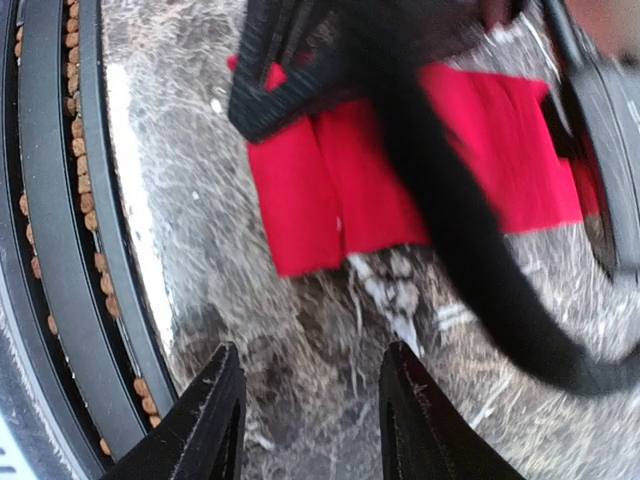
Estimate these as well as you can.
(1) In the camera's view, would moving the gripper a little to the left bring it sideways nearer to the black bar at 83,319?
Solution: Yes.
(2) From the viewpoint of someone looking out from the camera, is the black bar at 83,319 on their left or right?
Solution: Left.
